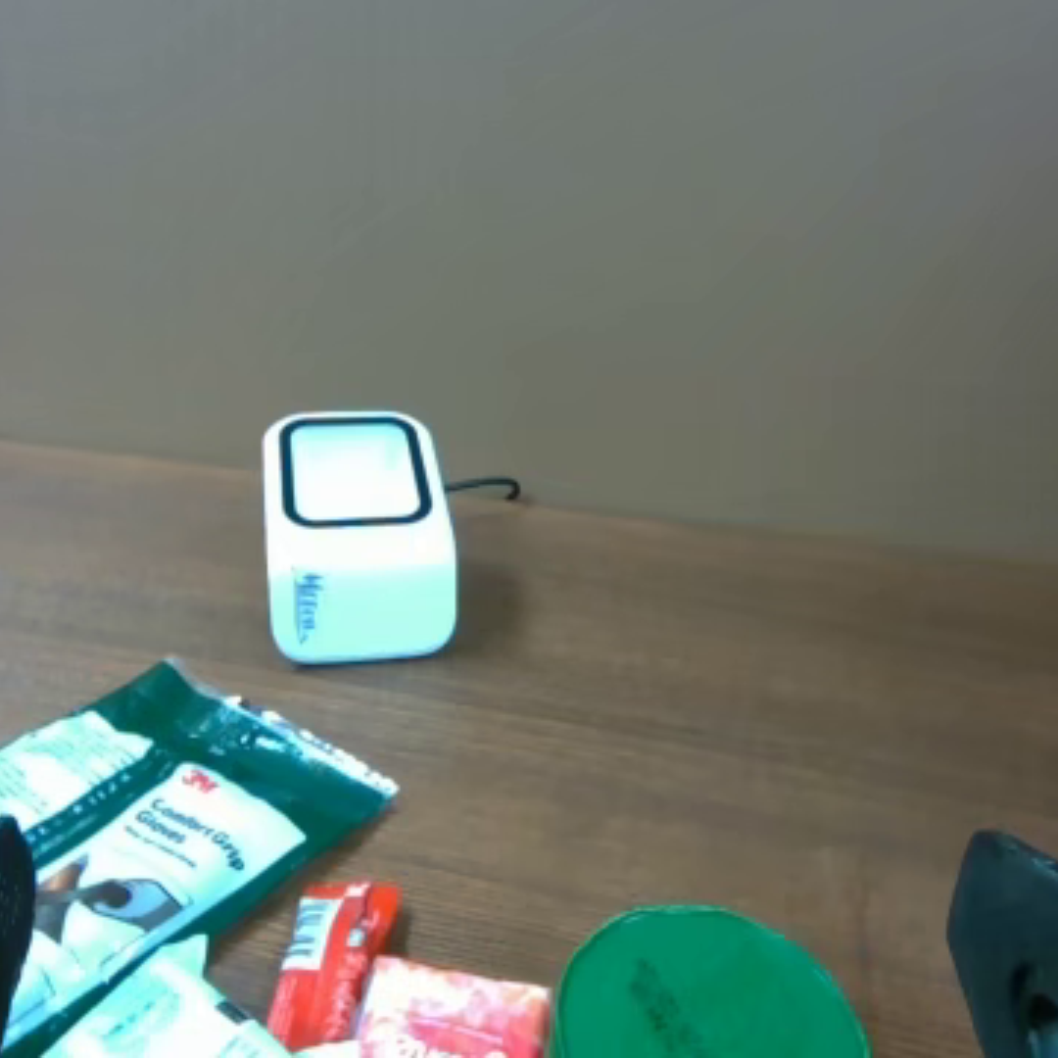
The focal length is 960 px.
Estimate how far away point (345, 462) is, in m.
0.488
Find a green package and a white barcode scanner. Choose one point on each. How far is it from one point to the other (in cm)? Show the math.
Green package: pixel (171, 794), depth: about 35.5 cm
White barcode scanner: pixel (362, 545), depth: about 44.6 cm
Gap across the image: about 10.9 cm
Depth gap = 44.6 - 35.5 = 9.1 cm
Total distance = sqrt(gap across the image^2 + depth gap^2) = sqrt(10.9^2 + 9.1^2) = 14.2 cm
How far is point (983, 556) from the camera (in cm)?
60.3
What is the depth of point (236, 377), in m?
0.653
